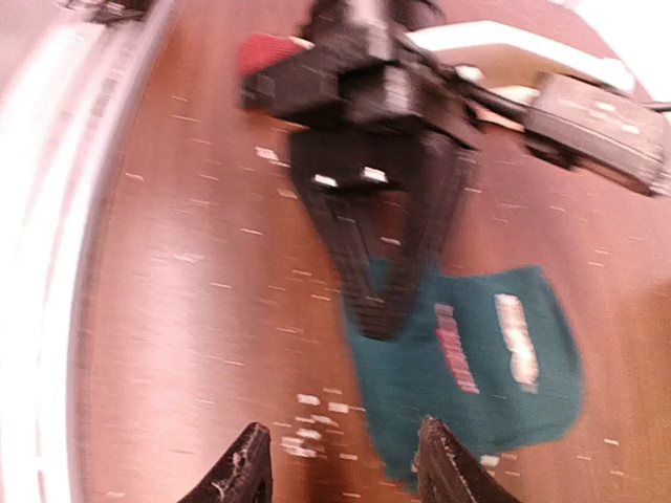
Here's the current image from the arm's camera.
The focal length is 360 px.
Camera-wise, pixel <332, 169> or pixel <406, 116>, which is closer?
pixel <406, 116>

Need the farther of pixel <577, 308> and pixel <585, 463> from the camera.
pixel <577, 308>

Pixel <497, 420>: more than 200 millimetres from the lens or not? (Y/N)
N

